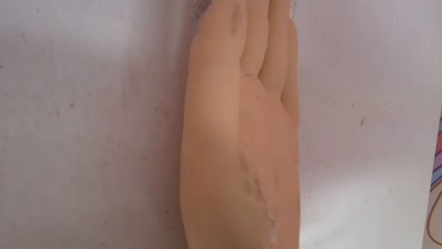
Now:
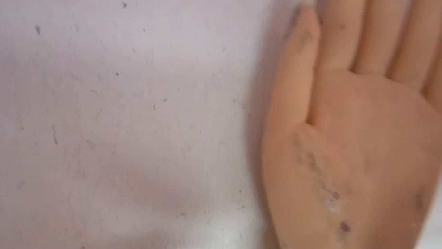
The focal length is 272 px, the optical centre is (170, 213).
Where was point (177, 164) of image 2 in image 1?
[92, 185]
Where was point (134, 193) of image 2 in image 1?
[36, 225]
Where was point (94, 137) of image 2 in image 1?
out of view
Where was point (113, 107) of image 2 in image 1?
out of view
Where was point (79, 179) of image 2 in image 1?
out of view
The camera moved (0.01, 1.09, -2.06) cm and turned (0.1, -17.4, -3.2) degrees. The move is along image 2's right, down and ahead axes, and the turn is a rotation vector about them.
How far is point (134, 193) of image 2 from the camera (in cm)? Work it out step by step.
Match in image 1: (36, 225)
Lens distortion: small
Without the rotation = (36, 225) rotated by (-0.1, 17.4, 3.2) degrees = (127, 220)
Parallax in y = 220 - 193 = 27 px
Pixels from centre = 220 - 213 = 7 px
Depth = (focal length * move down - pixels from centre * move ahead) / parallax = (272 * 1.09 - 7 * (-2.06)) / 27 = (296.48 - (-14.42)) / 27 = 310.9 / 27 = 11.5 cm
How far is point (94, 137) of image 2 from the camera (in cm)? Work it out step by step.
Match in image 1: out of view, so can't triangulate
Depth by eye ≈ 11.3 cm
